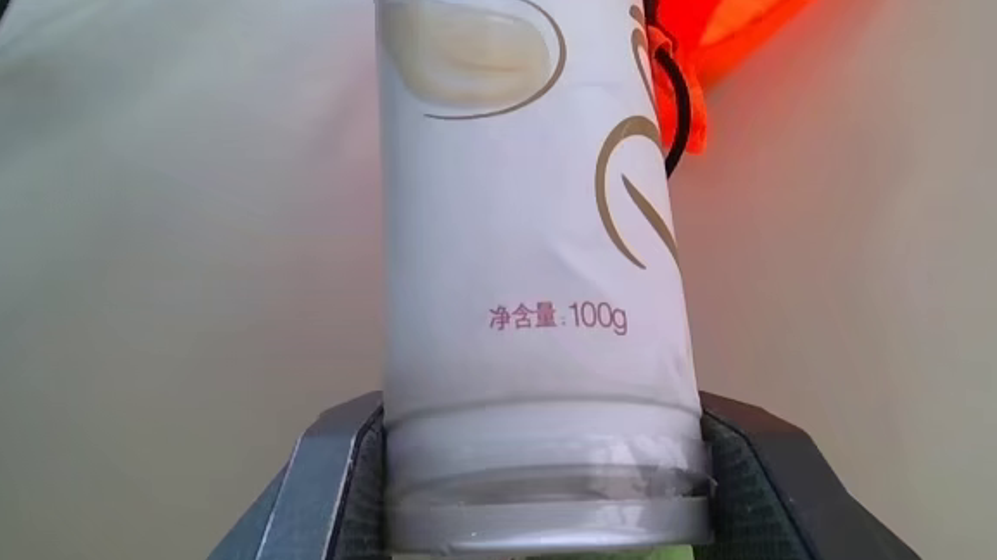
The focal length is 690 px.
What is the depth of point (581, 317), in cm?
7.7
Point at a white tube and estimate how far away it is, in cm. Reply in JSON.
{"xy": [545, 407], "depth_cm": 7.3}
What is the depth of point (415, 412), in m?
0.078
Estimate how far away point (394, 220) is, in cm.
9.1
